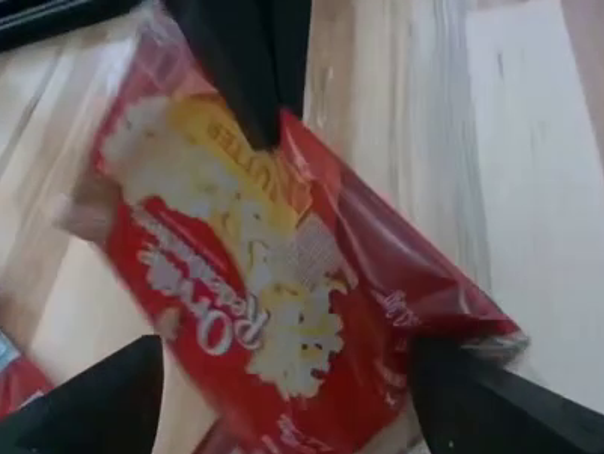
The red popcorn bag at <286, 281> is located 2.5 cm from the end effector's fingertips.
